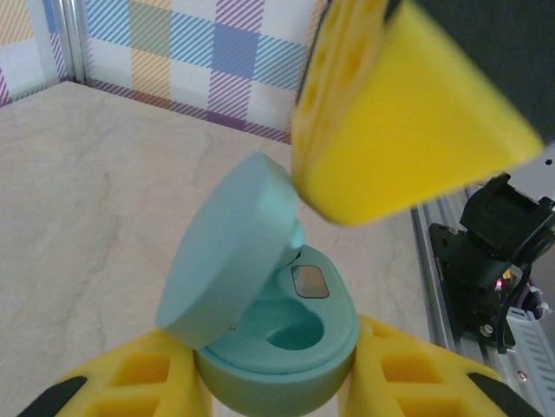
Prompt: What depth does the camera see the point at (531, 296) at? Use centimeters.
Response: 45.2 cm

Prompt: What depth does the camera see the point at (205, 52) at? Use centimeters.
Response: 67.6 cm

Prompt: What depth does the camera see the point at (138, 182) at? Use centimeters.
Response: 48.6 cm

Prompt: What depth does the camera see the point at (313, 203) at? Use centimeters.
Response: 7.0 cm

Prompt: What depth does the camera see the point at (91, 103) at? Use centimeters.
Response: 63.6 cm

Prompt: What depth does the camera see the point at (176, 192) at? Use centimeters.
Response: 48.4 cm

